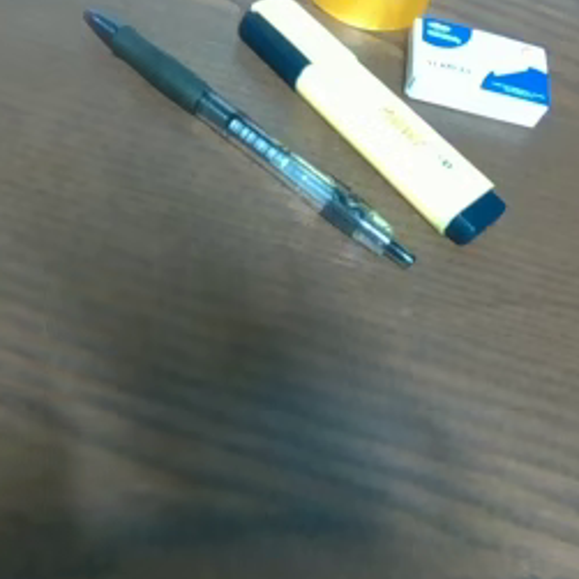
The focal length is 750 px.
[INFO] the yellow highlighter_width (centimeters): 2.4
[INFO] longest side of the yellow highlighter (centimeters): 11.5
